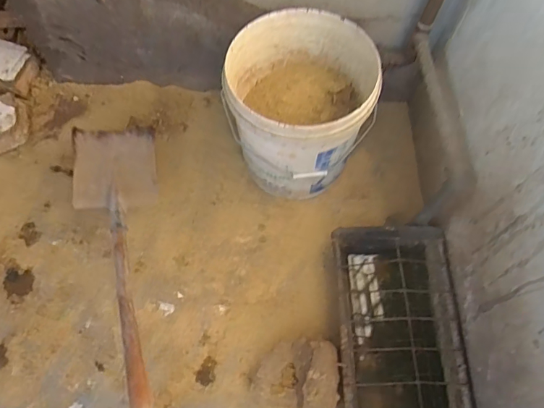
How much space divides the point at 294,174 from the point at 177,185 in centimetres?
32.3

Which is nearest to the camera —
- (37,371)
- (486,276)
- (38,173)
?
(486,276)

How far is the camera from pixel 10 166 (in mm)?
1119

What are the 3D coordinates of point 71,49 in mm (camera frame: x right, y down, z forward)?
(-521, -402, 1119)

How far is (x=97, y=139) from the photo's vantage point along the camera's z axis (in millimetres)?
1054

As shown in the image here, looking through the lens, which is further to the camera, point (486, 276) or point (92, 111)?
point (92, 111)

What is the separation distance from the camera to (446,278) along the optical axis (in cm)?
93.9

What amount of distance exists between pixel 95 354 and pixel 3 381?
0.192m

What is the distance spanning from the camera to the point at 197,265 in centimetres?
102.2

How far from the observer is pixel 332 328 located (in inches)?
35.78

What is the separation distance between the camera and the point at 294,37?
38.09 inches

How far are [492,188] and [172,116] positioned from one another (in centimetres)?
80.0

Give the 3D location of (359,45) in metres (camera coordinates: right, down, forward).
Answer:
(0.180, -0.324, 0.899)

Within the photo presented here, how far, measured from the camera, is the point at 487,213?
803 millimetres

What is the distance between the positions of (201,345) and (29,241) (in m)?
0.493

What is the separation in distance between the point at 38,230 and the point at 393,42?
37.85 inches

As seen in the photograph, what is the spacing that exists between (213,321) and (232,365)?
4.04 inches

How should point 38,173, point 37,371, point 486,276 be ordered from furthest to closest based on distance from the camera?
point 38,173
point 37,371
point 486,276

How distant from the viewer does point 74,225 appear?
1061 mm

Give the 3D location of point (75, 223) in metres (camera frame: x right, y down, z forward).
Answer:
(-0.482, 0.049, 1.062)

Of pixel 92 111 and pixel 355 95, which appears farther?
pixel 92 111

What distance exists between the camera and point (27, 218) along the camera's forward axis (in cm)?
107.2

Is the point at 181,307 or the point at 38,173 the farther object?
the point at 38,173
